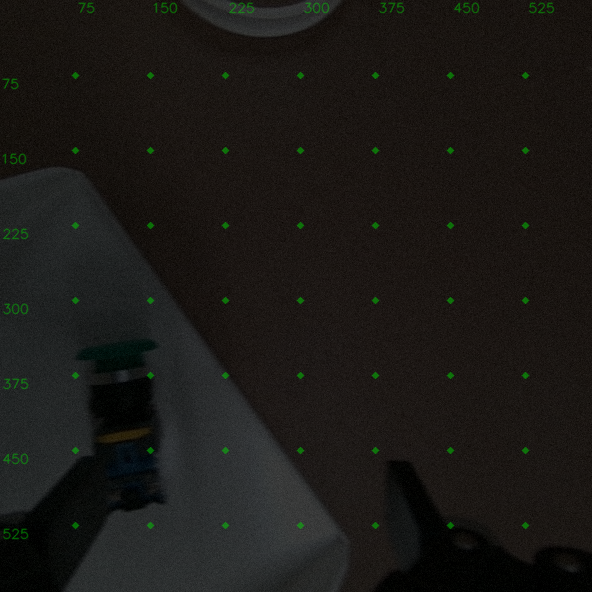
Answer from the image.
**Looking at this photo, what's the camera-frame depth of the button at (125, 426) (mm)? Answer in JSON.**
{"result_mm": 221}

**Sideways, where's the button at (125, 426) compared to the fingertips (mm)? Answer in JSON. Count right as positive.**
{"right_mm": -62}

